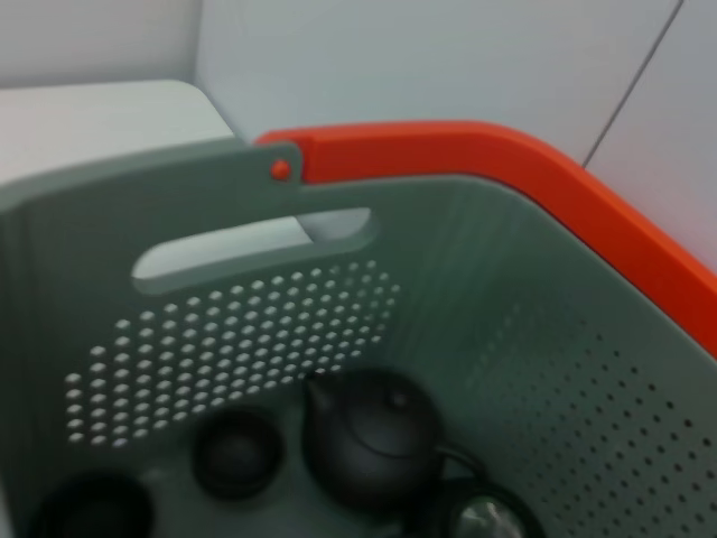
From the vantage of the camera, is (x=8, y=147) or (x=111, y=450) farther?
(x=8, y=147)

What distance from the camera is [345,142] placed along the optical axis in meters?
0.278

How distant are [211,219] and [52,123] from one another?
34.2 centimetres

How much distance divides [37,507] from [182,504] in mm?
66

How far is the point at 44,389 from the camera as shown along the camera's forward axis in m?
0.271

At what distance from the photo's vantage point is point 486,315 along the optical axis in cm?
36.1

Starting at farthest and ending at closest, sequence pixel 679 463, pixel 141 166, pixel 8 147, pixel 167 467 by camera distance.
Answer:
pixel 8 147
pixel 167 467
pixel 679 463
pixel 141 166

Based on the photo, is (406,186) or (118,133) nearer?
(406,186)

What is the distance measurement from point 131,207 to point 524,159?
0.569ft

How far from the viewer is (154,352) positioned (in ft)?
0.991

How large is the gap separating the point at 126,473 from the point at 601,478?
0.232 meters

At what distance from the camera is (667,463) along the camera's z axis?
29.7 centimetres

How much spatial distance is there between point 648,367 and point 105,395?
237 millimetres

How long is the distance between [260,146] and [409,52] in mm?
182

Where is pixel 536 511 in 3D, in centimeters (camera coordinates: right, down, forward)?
(9.2, 12.9, 37.0)

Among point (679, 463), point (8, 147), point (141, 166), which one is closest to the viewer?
point (141, 166)

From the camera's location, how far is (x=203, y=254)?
475 millimetres

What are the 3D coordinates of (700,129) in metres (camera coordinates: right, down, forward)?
(0.136, -0.058, 0.277)

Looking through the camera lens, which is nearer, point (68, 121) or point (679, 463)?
point (679, 463)

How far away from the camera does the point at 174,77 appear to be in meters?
0.635

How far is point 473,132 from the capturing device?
1.010 feet

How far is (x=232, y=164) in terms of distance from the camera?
0.833 feet

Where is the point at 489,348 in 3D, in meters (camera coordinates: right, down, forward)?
(0.067, 0.041, 0.367)
